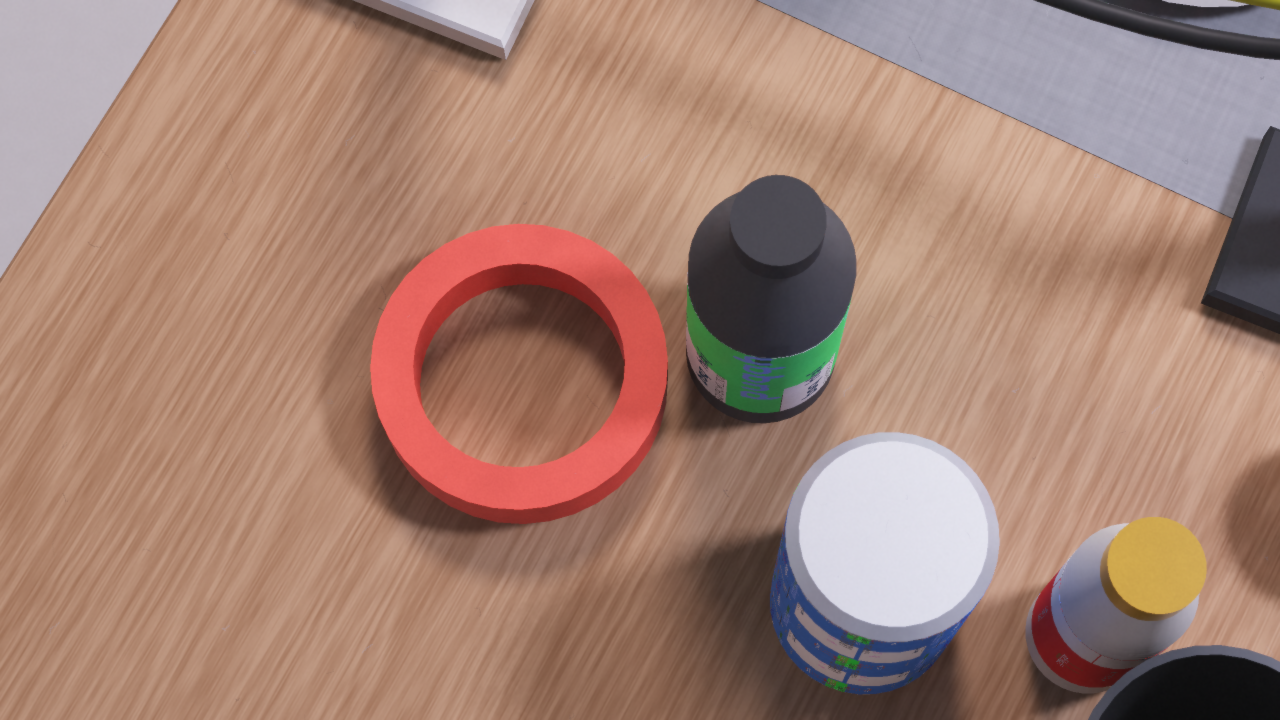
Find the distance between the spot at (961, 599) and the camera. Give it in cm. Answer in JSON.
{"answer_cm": 70}

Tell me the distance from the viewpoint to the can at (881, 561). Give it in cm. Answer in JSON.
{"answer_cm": 70}

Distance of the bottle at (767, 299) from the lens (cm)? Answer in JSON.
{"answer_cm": 73}

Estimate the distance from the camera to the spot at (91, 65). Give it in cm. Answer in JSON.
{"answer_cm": 161}

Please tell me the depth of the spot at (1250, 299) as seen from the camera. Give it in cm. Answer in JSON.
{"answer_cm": 84}

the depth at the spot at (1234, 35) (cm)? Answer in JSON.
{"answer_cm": 73}

